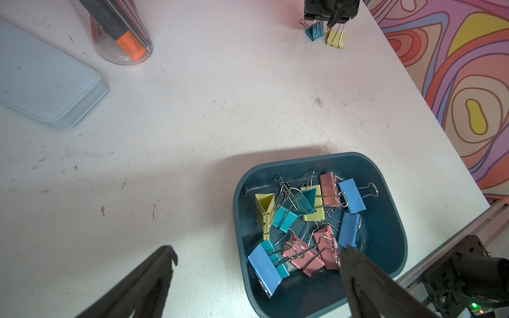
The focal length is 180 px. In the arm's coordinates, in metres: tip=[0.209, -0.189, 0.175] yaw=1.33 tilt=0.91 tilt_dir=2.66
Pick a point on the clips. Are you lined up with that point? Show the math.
Clips: at (312, 201)
Going straight down, the gripper lands at: (219, 246)
Gap right in the picture ≈ 0.119 m
Gap up in the picture ≈ 0.054 m
Picture right, in the arm's axes = (cos(yaw), sin(yaw)) = (cos(1.33), sin(1.33)) = (0.238, 0.971)
Picture up, in the arm's axes = (-sin(yaw), cos(yaw)) = (-0.971, 0.238)
Move = gap right · picture right + gap up · picture up = 0.119 · (0.238, 0.971) + 0.054 · (-0.971, 0.238) = (-0.024, 0.128) m
Target = tip + move = (0.209, -0.189) + (-0.024, 0.128) = (0.185, -0.061) m
Length of the move = √((-0.024)² + 0.128²) = 0.130 m
Lined up (within 0.02 m)? 0.130 ≥ 0.02, so no
